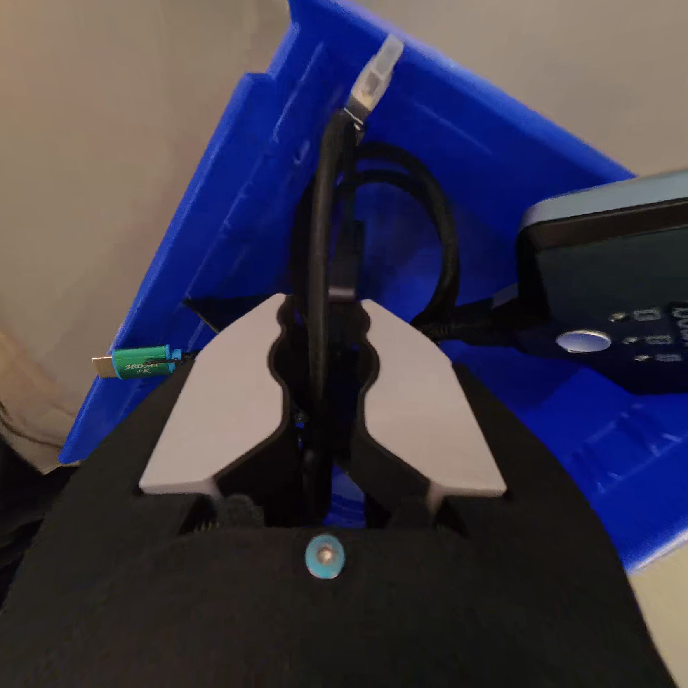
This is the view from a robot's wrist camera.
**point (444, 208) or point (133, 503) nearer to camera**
Point (133, 503).

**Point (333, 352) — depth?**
152 mm.

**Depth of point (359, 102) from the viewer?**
110 mm.

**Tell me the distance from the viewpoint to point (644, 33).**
162 mm.

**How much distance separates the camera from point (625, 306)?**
95 mm.

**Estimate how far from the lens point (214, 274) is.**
181 mm.

